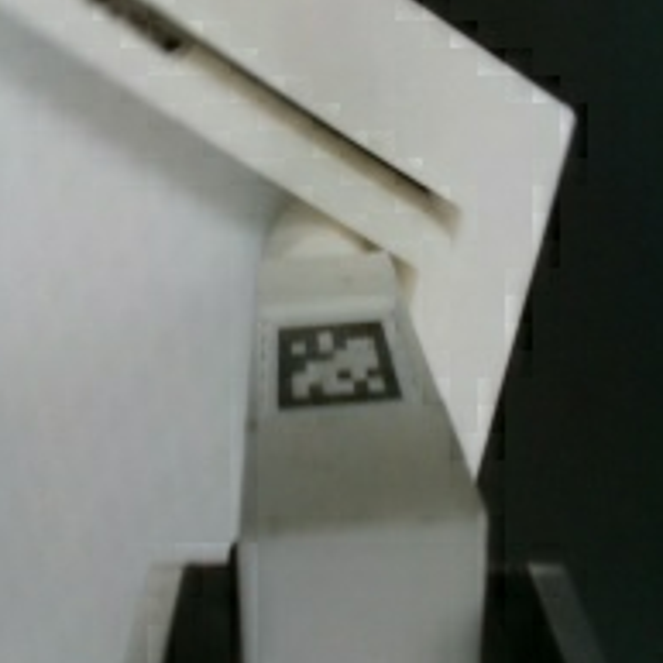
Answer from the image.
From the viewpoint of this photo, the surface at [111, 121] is 14.6 cm away.
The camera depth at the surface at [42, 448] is 16.3 cm.
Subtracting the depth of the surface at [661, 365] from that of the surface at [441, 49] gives -4.8 cm.
